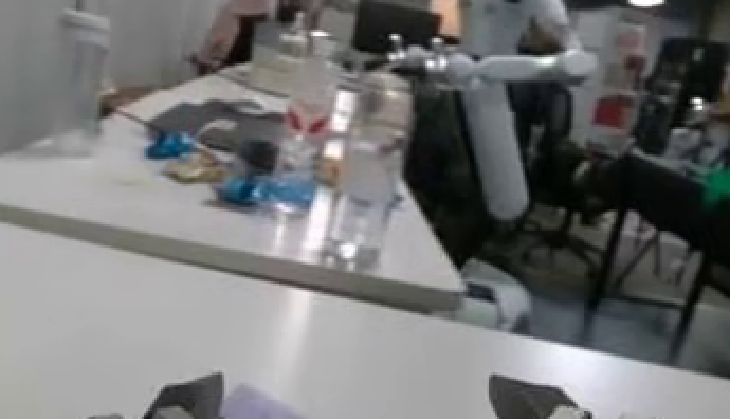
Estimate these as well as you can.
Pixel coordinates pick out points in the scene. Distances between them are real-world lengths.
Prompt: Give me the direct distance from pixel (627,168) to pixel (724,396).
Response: ~265.6 centimeters

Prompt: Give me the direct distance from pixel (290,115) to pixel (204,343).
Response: ~45.4 centimeters

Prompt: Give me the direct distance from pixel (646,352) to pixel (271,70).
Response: ~195.8 centimeters

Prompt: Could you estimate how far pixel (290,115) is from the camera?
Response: ~90.3 centimeters

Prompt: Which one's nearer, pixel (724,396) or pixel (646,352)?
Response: pixel (724,396)

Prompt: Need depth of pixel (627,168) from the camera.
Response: ~313.5 centimeters

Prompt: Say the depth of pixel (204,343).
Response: ~50.7 centimeters

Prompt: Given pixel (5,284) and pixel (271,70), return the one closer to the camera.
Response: pixel (5,284)

